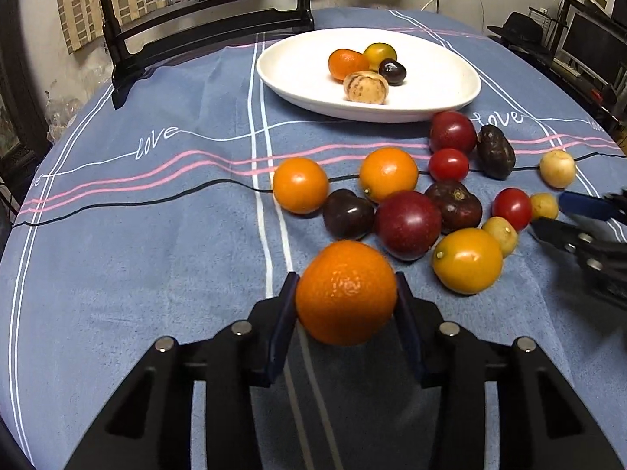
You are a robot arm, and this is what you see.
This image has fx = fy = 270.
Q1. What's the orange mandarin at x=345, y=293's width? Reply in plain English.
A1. roughly 43 mm

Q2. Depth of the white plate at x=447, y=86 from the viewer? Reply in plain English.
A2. Depth: 278 mm.

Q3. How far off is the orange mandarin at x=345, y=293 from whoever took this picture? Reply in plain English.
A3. 93 mm, roughly.

